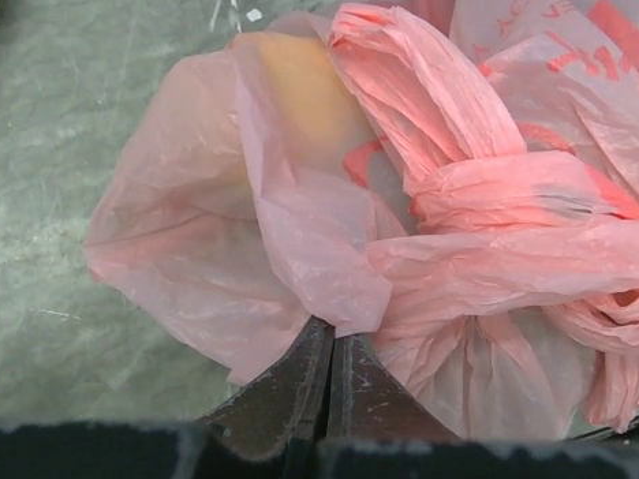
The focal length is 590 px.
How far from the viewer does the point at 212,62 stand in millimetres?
180

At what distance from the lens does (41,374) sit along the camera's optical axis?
0.265m

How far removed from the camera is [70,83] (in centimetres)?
27.4

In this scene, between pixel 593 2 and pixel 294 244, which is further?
pixel 593 2

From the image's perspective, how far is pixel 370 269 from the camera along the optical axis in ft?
0.467

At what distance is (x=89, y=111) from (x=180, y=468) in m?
0.269

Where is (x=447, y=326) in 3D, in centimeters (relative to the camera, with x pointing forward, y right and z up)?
(15.4, 3.4, -2.3)

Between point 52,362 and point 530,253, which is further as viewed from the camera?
point 52,362

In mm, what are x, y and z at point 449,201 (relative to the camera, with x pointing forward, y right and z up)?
(157, 35, 10)

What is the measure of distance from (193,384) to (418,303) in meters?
0.168

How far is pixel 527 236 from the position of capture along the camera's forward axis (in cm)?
14.5

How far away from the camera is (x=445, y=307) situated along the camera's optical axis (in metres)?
0.144

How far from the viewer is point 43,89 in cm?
27.1

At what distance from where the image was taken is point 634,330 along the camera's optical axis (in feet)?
0.501

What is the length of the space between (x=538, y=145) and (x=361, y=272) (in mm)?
72

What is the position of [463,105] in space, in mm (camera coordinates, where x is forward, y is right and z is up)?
(161, 40, 37)

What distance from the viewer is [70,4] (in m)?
0.276

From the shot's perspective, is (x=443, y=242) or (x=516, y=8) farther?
(x=516, y=8)

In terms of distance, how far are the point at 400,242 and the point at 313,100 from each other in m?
0.056

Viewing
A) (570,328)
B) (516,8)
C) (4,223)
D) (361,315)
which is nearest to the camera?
(361,315)

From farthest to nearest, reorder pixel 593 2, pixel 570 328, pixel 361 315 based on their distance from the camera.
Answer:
pixel 593 2
pixel 570 328
pixel 361 315

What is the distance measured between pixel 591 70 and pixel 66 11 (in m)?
0.226

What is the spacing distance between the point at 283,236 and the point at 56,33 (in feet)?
0.628
